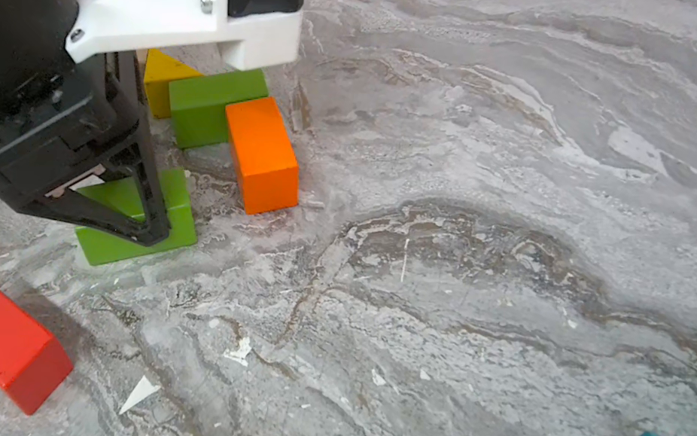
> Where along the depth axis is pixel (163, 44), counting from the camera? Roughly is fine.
7 in
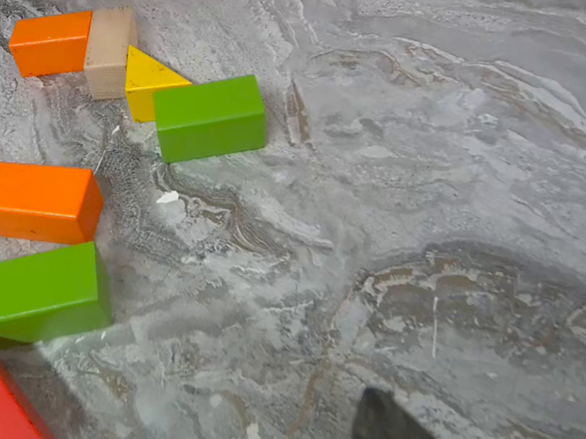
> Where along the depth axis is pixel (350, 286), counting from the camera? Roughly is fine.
10 in
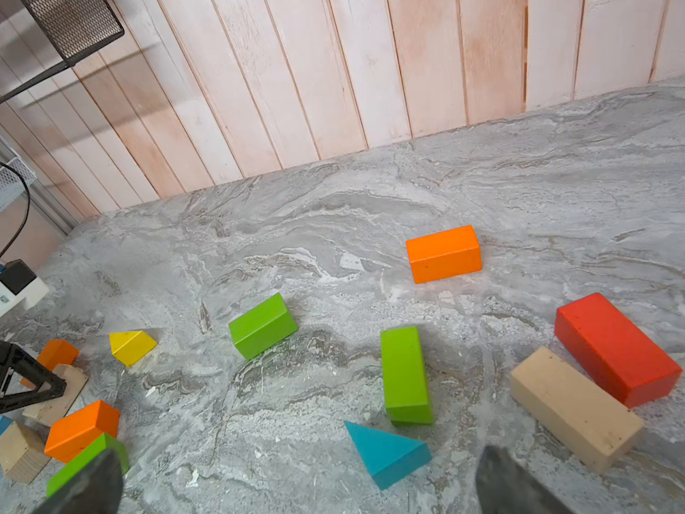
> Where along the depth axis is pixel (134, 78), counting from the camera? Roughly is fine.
22 in
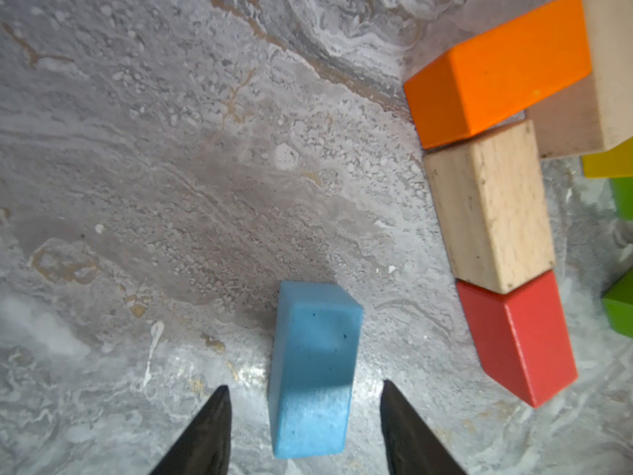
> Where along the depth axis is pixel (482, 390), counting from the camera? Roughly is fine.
6 in
